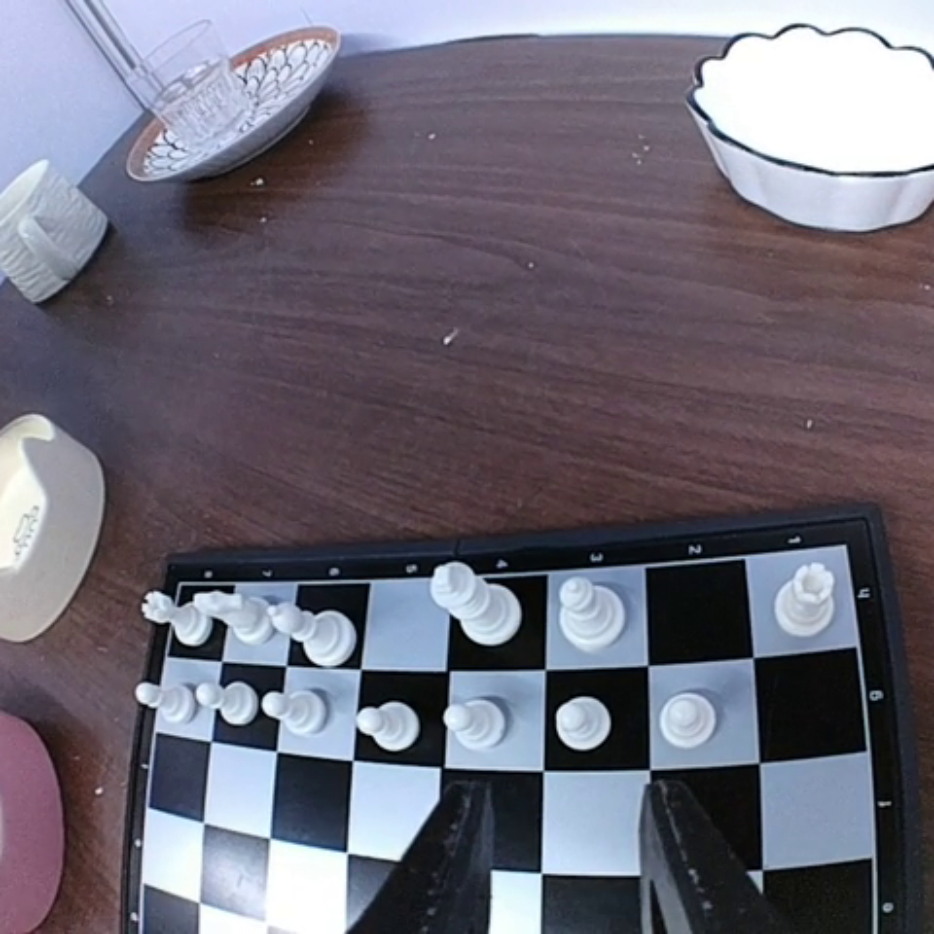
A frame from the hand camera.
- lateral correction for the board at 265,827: left
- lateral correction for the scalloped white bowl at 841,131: right
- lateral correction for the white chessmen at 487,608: left
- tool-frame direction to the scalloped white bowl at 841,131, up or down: up
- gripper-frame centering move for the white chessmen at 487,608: left by 21 mm and down by 26 mm
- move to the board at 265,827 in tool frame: left by 101 mm, down by 104 mm and forward by 59 mm
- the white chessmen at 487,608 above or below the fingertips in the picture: above
